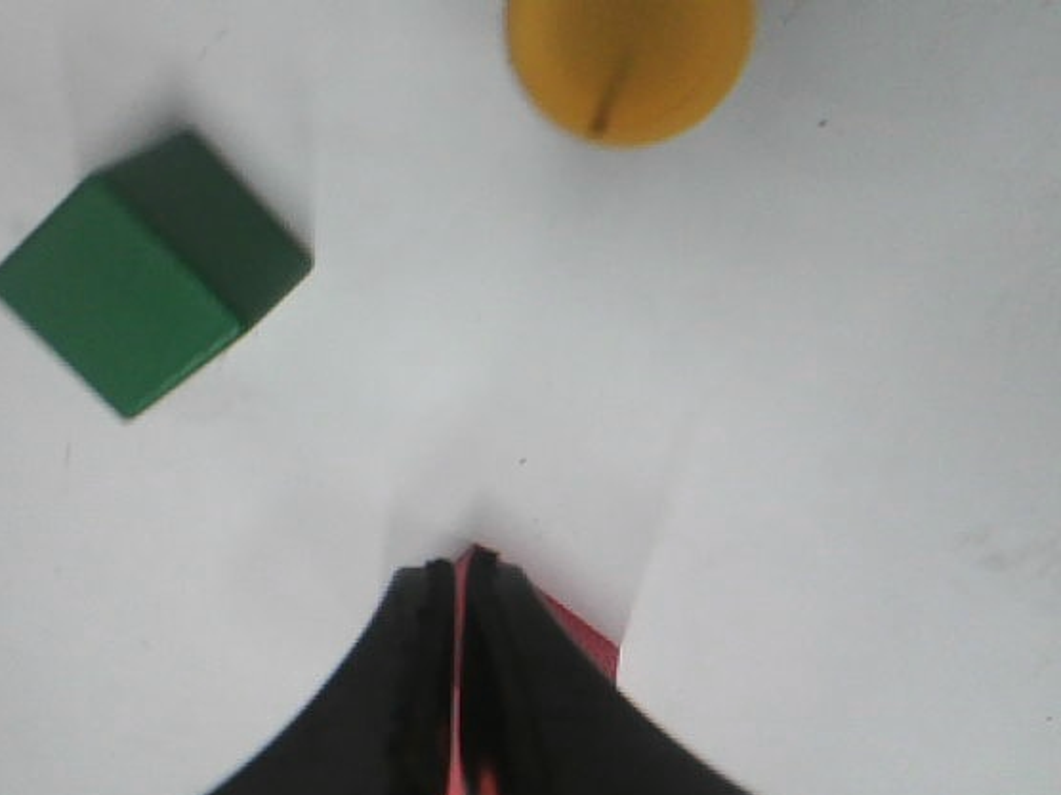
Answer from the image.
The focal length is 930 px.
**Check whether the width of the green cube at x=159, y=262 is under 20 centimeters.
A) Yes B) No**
A)

